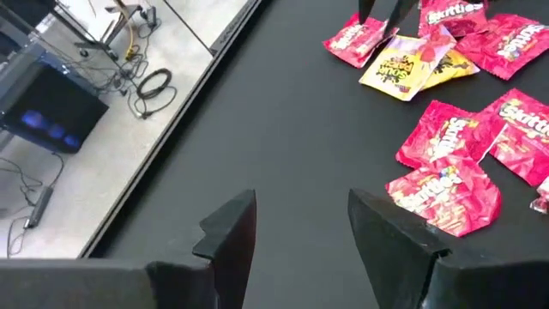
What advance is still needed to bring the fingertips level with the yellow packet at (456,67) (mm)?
234 millimeters
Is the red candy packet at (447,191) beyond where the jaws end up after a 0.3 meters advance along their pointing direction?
no
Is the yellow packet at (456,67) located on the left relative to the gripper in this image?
no
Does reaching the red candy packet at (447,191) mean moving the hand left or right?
right
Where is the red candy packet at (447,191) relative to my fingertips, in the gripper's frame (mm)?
148 millimeters to the right, 63 millimeters down, 135 millimeters forward
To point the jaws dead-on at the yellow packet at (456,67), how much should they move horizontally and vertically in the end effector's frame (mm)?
194 millimeters to the right, 45 millimeters up
